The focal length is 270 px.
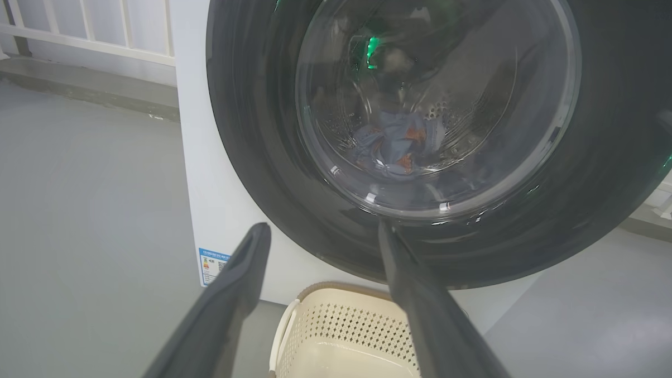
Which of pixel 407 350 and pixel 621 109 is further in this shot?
pixel 407 350

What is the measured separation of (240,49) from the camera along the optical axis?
0.29 m

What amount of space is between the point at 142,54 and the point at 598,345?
181.2 cm

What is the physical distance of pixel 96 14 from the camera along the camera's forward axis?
1008 mm

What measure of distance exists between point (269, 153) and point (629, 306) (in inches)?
47.20

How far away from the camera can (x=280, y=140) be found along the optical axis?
0.35 meters

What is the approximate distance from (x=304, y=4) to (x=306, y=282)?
0.43 metres

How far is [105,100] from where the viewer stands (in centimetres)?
112.0

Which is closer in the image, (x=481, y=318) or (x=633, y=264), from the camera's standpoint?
(x=481, y=318)

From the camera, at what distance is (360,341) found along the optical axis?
0.53 meters

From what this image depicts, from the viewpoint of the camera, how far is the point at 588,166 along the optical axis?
0.30 m

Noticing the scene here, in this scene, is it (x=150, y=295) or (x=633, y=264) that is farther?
(x=633, y=264)

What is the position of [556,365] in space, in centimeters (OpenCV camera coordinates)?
(50.7, 40.6, 57.9)

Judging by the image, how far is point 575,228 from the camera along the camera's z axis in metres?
0.33

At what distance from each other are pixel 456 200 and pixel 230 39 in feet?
1.15

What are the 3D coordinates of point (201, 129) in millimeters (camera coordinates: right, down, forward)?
(-185, -81, 372)

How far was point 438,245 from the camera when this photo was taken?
1.275ft

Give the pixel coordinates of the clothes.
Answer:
(396, 149)

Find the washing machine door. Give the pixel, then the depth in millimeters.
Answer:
[249,123], 335 millimeters
